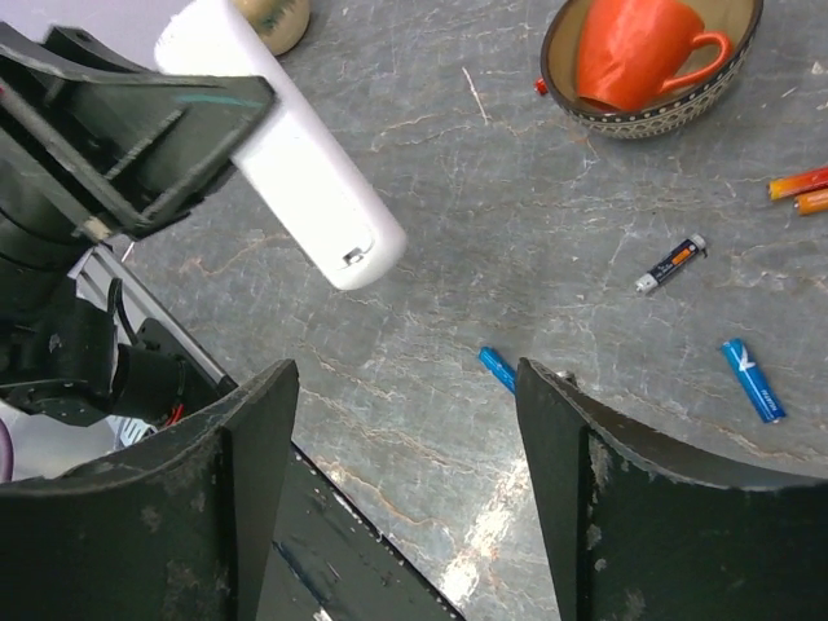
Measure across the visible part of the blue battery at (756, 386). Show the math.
True size ≈ 4.3 cm
Endpoints: (729, 340), (777, 421)
Size in the image = √((777 - 729)² + (421 - 340)²) = 94 px
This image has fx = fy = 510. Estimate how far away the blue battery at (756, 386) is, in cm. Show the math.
Depth = focal length · true size / size in the image = 510 · 4.3 / 94 = 23.3 cm
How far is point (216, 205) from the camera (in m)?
0.551
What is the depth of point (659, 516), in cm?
6.4
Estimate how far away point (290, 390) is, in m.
0.140
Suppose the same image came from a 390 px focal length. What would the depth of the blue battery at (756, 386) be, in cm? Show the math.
Depth = focal length · true size / size in the image = 390 · 4.3 / 94 = 17.8 cm
